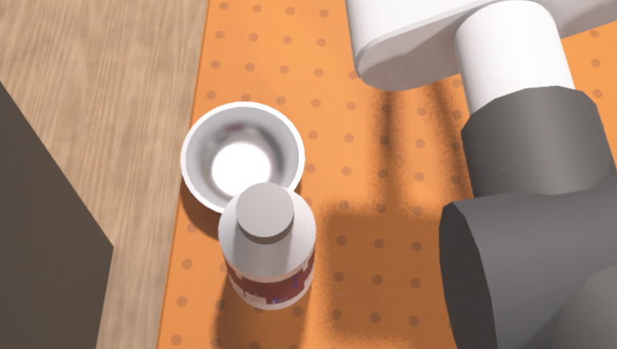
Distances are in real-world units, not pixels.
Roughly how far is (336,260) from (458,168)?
10.3 centimetres

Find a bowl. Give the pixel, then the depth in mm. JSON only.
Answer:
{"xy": [239, 152], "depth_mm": 562}

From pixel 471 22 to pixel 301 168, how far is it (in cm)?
20.0

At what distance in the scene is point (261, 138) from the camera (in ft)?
1.852

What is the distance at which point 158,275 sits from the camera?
1.479 metres

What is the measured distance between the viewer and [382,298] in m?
0.530

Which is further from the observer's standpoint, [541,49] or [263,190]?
[263,190]

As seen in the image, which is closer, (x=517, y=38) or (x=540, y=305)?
(x=540, y=305)

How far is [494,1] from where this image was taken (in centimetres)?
36.1

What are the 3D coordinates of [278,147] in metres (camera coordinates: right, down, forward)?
(-0.020, -0.018, 0.560)

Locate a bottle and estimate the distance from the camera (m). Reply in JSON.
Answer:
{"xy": [268, 245], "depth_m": 0.443}

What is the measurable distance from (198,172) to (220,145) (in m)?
0.026

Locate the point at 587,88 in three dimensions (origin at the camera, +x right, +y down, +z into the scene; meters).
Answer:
(0.193, -0.059, 0.587)

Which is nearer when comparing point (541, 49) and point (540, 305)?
point (540, 305)

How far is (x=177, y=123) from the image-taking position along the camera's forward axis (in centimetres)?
159.0

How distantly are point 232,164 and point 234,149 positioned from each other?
0.037 feet

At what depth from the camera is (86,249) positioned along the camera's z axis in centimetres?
132.2

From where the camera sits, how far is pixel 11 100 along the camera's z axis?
3.158 feet

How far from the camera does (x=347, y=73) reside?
590 millimetres
